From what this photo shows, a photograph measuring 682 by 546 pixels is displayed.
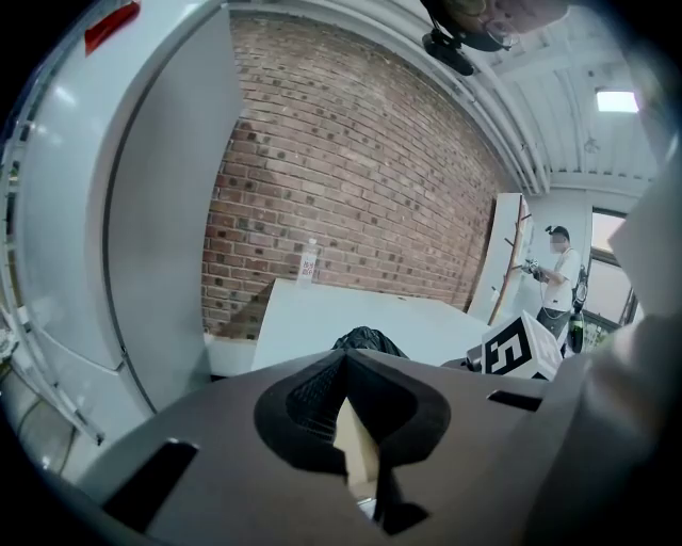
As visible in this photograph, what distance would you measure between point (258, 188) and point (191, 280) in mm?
481

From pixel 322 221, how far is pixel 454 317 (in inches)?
36.96

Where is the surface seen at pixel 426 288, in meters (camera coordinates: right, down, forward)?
(0.642, 0.114, 1.126)

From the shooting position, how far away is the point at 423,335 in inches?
21.48

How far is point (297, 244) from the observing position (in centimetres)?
75.3

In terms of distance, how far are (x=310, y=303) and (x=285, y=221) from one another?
0.40 meters

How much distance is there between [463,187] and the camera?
101.7 centimetres

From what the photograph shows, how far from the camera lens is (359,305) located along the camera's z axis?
69.6 cm

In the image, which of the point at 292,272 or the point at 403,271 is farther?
the point at 403,271

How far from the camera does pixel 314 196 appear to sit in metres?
0.72

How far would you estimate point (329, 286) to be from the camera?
0.85 m

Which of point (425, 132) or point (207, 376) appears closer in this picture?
point (207, 376)

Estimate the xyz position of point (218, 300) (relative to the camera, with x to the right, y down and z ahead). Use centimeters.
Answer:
(-61.2, 13.4, 68.6)

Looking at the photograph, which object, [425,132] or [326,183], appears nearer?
[326,183]

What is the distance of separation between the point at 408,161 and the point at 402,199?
25.3cm

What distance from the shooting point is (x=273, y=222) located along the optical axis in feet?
2.26

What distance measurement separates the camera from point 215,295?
675 millimetres
